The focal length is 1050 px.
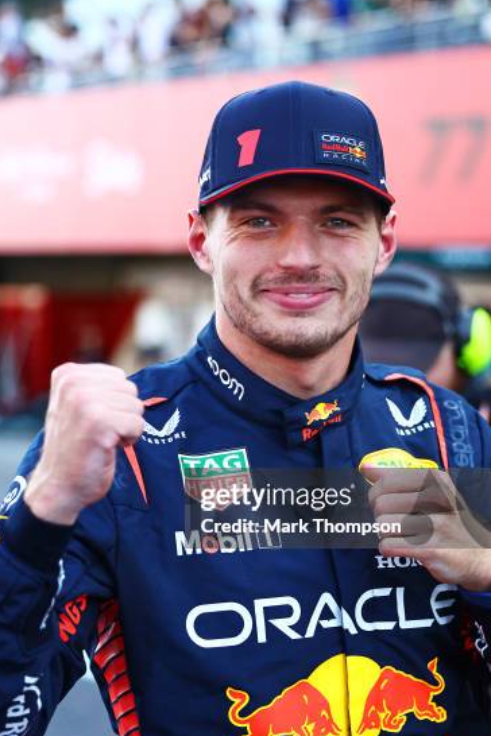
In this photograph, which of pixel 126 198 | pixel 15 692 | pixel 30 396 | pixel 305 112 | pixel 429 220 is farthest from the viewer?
pixel 30 396

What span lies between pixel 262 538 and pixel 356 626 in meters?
0.21

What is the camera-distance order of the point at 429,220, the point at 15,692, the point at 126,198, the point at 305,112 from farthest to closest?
1. the point at 126,198
2. the point at 429,220
3. the point at 305,112
4. the point at 15,692

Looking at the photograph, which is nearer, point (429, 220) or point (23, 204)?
point (429, 220)

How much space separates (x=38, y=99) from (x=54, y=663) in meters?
13.1

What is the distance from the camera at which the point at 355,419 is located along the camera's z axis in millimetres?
1828

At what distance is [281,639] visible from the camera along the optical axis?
1.64 meters

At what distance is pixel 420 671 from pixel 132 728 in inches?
18.8

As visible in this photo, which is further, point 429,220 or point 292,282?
point 429,220

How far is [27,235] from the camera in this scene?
14.0 metres

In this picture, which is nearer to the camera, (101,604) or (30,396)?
(101,604)

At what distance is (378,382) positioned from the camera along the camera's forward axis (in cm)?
194

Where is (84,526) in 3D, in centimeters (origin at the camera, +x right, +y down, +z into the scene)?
(-24, 23, 155)

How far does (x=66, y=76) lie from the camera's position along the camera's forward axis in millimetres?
13719

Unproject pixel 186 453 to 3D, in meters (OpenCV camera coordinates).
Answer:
(-0.10, 0.14, 1.72)

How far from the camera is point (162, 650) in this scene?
160cm

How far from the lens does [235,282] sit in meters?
1.70

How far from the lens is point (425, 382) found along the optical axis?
1.96 metres

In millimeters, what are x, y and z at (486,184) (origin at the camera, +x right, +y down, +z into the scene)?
(2293, -1754, 10014)

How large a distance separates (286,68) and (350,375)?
383 inches

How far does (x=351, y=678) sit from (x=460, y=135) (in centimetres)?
916

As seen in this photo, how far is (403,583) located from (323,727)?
272 mm

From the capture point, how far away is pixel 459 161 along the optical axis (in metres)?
10.2
